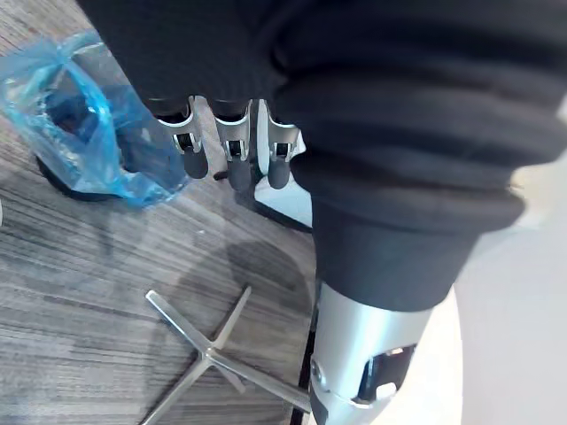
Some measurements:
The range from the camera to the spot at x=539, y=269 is 71 cm.
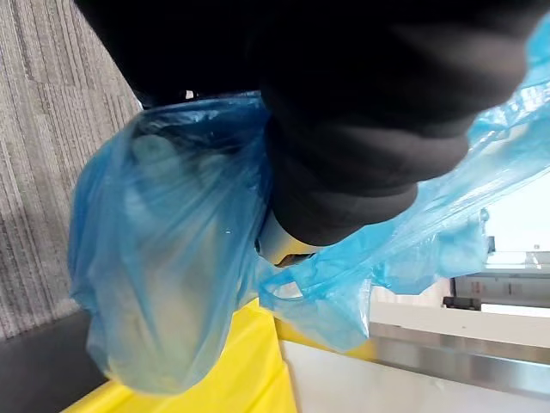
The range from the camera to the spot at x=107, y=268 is 10 cm.
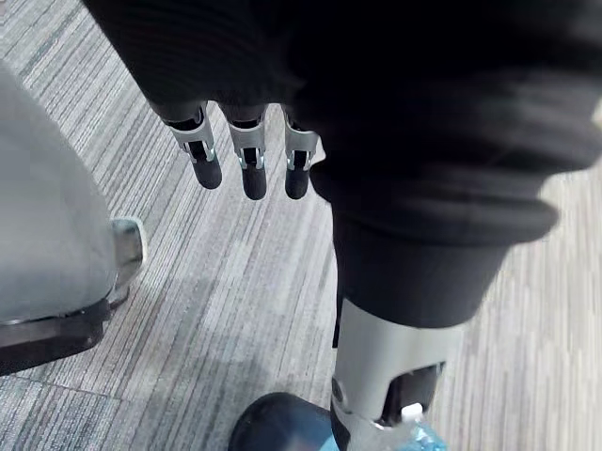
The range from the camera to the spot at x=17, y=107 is 11 cm.
